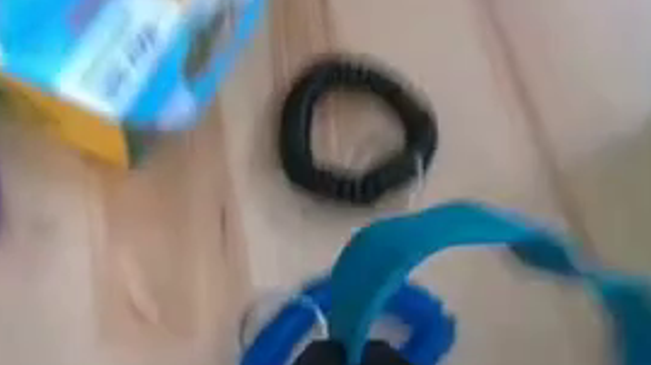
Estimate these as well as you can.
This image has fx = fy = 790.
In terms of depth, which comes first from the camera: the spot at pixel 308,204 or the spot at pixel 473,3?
the spot at pixel 308,204
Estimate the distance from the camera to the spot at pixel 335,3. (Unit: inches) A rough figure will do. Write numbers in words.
eleven inches
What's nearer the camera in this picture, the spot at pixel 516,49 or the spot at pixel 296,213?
the spot at pixel 296,213
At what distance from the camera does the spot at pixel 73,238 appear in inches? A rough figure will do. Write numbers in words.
nine inches
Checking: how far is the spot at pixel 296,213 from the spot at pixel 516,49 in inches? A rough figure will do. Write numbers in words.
four inches
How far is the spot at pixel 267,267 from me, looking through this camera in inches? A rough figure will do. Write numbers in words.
nine inches
